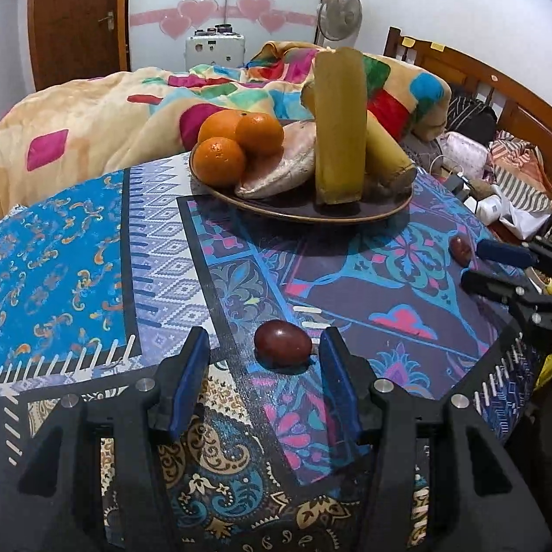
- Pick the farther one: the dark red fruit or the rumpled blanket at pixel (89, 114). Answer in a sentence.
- Measured from the camera, the farther of the dark red fruit and the rumpled blanket is the rumpled blanket.
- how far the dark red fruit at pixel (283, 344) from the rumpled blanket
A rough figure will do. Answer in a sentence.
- The actual distance between the dark red fruit and the rumpled blanket is close to 56 centimetres.
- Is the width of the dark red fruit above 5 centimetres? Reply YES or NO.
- NO.
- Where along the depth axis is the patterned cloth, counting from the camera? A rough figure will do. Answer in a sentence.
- The range from the camera to the patterned cloth is 14 centimetres.
